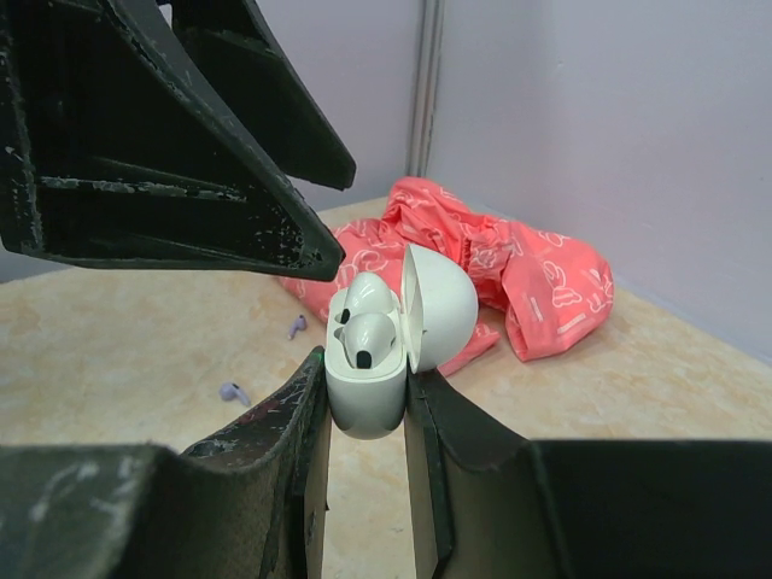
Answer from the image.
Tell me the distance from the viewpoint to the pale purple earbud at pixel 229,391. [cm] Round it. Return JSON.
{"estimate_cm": 44}
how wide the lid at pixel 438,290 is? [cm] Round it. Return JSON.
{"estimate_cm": 2}
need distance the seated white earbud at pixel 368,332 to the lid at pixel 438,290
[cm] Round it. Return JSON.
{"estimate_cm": 2}
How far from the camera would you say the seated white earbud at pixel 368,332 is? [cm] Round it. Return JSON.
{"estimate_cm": 11}
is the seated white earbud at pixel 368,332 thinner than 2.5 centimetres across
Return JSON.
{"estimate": true}
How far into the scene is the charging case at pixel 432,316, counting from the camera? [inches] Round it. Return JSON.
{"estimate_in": 4}
